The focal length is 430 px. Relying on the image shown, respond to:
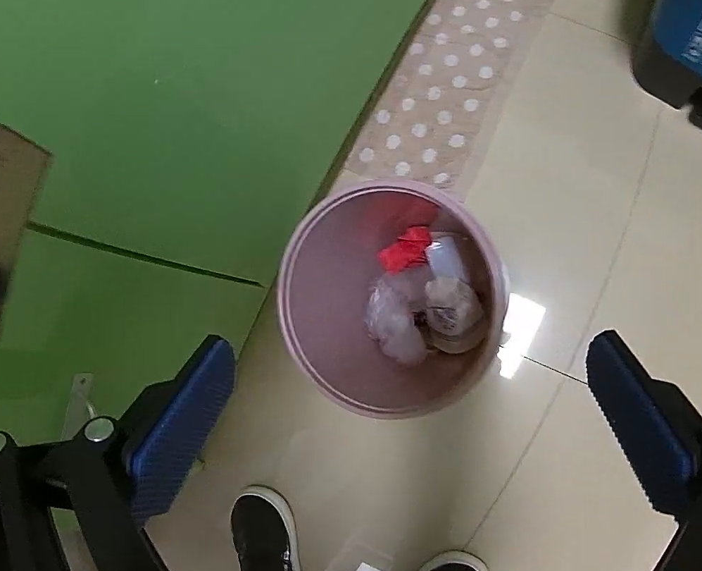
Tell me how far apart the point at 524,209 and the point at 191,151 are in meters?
0.481

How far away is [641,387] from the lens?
0.258 feet

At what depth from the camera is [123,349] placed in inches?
16.54

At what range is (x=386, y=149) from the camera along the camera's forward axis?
2.267ft

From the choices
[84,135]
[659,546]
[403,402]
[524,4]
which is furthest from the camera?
[524,4]

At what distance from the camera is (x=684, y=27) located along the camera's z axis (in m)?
0.376

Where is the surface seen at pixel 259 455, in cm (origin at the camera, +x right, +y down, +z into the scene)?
(-16.5, 29.9, 70.9)

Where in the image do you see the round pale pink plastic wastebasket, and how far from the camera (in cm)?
(387, 390), 43.1 cm

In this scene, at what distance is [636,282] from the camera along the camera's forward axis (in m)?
0.555

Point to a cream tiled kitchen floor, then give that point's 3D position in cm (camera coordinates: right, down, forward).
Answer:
(655, 213), at (47.3, -9.8, 55.1)

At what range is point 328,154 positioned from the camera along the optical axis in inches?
24.80

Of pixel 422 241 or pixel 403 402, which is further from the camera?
pixel 422 241

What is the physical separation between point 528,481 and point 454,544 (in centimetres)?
16.0

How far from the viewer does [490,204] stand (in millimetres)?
633

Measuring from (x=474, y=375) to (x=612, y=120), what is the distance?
0.528 metres

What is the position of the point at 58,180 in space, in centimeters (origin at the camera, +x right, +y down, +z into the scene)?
(-22.4, -6.7, 26.7)

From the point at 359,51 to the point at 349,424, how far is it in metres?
0.561

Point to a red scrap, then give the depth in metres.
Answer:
(405, 249), 0.519 metres

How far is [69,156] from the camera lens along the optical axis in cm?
26.5

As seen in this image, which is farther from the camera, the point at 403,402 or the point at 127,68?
the point at 403,402
